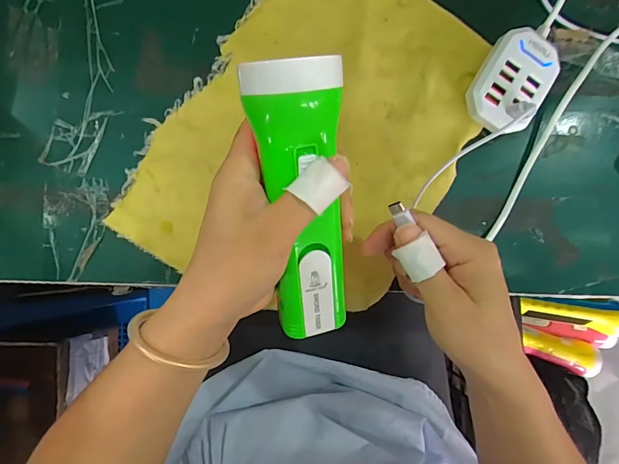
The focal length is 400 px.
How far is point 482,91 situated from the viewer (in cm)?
29.7

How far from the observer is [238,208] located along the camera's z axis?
0.207 m

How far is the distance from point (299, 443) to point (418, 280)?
0.225 metres

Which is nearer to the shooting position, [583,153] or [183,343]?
[183,343]

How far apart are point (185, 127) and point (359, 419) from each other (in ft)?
1.029

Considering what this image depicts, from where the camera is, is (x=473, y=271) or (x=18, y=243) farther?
(x=18, y=243)

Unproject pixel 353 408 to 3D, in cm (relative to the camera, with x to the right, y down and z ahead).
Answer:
(4.3, 17.4, 39.6)

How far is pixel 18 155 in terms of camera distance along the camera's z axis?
1.014ft

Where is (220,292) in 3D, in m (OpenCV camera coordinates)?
(-0.046, 0.031, 0.208)

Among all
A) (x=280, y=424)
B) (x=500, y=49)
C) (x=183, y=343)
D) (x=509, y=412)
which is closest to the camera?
(x=183, y=343)

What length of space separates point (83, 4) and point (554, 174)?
402 mm

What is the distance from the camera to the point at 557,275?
328 mm

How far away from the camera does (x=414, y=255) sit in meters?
0.233

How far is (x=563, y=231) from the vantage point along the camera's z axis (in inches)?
12.82

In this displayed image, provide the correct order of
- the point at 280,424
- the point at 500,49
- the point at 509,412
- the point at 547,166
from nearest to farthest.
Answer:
1. the point at 509,412
2. the point at 500,49
3. the point at 547,166
4. the point at 280,424

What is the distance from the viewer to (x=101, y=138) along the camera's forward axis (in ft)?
1.026

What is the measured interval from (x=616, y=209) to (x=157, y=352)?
0.369m

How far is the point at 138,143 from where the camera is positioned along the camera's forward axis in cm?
31.2

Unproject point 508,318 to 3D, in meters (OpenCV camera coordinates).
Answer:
(0.119, 0.052, 0.239)

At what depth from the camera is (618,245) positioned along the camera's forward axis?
331 millimetres

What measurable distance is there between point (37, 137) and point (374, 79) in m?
0.267

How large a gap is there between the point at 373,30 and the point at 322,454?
1.200 feet

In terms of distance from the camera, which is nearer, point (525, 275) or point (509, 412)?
point (509, 412)
